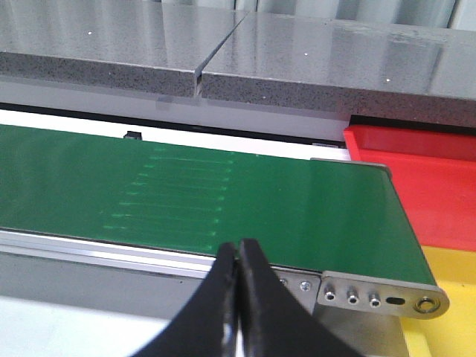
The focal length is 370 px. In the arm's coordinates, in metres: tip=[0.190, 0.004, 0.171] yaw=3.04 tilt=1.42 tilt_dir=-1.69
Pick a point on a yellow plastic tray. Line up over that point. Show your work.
Yellow plastic tray: pixel (448, 335)
Spot straight below the gripper: below the image
Gap right in the image: about 0.167 m
Gap up in the image: about 0.099 m
Image right, in the arm's axes = (cos(yaw), sin(yaw)) = (cos(3.04), sin(3.04)) = (-0.995, 0.101)
Image up, in the arm's axes = (-sin(yaw), cos(yaw)) = (-0.101, -0.995)
Move = gap right * image right + gap up * image up = 0.167 * (-0.995, 0.101) + 0.099 * (-0.101, -0.995) = (-0.176, -0.082) m
Goal = tip + move = (0.190, 0.004) + (-0.176, -0.082) = (0.014, -0.078) m
Length of the move = sqrt((-0.176)^2 + (-0.082)^2) = 0.194 m
Already lined up (within 0.02 m)? 0.194 >= 0.02, so no
